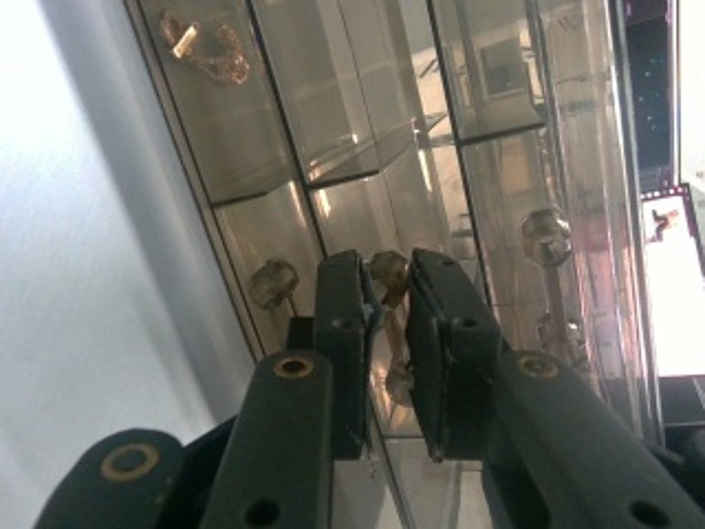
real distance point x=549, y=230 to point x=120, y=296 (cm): 9.6
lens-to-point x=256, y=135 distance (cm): 12.3
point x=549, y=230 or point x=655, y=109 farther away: point x=655, y=109
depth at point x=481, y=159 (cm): 10.7
